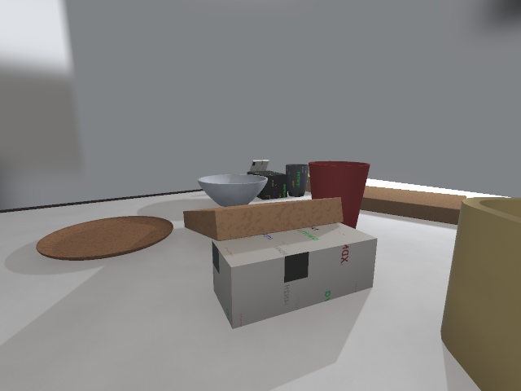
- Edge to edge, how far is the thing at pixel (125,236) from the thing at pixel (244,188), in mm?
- Approx. 108 mm.
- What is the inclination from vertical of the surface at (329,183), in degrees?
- Approx. 7 deg.
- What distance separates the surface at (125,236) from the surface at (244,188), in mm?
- Approx. 208 mm.
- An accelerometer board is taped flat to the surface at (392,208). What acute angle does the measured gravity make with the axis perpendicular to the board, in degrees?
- Approx. 90 deg.
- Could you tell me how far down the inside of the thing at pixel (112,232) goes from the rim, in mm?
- Approx. 8 mm.
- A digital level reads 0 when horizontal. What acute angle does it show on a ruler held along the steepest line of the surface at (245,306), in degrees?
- Approx. 90 deg.
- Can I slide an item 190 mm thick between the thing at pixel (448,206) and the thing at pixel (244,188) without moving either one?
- No.
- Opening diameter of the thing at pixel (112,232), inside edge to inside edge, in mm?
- Approx. 150 mm.
